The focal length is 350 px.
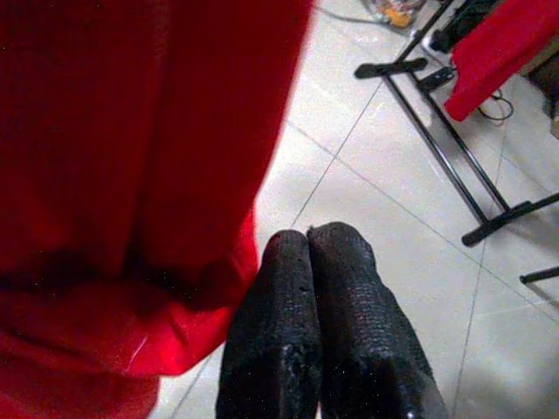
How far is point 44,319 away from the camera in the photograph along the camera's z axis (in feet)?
0.308

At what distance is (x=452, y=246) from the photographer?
0.930 metres

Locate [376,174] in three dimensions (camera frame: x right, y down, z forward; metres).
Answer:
(0.263, -0.081, 0.941)

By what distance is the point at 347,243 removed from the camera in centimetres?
7.9

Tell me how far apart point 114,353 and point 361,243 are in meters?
0.073

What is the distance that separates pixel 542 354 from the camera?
884mm

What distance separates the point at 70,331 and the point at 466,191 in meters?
1.138

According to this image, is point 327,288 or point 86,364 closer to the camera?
point 327,288

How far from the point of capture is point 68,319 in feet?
0.312

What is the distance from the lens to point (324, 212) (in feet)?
2.751

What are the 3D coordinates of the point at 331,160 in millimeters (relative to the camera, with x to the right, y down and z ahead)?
(138, -113, 906)

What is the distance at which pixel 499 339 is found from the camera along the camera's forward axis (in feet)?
2.826

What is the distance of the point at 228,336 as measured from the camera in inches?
2.46

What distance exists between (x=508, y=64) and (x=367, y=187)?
1.482 feet

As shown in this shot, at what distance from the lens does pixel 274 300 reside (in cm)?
6.2

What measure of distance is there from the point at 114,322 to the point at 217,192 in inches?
2.03

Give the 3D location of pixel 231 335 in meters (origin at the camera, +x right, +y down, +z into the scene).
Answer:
(-0.008, 0.023, 0.062)

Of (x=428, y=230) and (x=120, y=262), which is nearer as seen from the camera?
(x=120, y=262)

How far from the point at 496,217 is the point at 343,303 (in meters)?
1.161

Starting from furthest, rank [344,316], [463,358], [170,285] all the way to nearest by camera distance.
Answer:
[463,358]
[170,285]
[344,316]

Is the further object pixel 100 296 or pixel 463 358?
pixel 463 358

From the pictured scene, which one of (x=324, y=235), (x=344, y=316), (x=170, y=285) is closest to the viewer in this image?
(x=344, y=316)

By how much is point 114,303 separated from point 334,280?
0.068 meters
